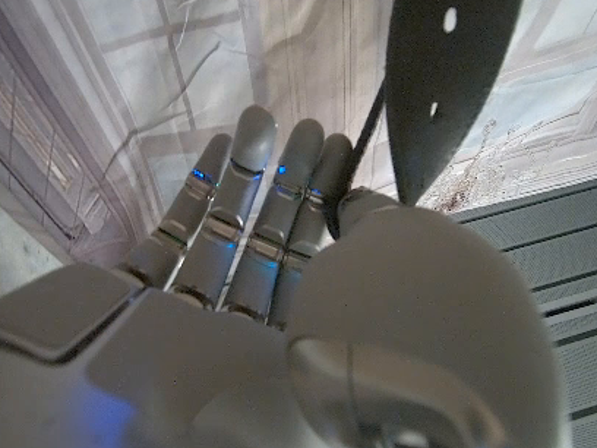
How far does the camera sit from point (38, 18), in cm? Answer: 32.7
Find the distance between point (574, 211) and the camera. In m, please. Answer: 1.806
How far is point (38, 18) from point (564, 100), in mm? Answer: 747
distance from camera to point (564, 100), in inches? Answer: 23.4
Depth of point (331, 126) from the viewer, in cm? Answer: 45.2
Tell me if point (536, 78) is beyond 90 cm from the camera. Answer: No.
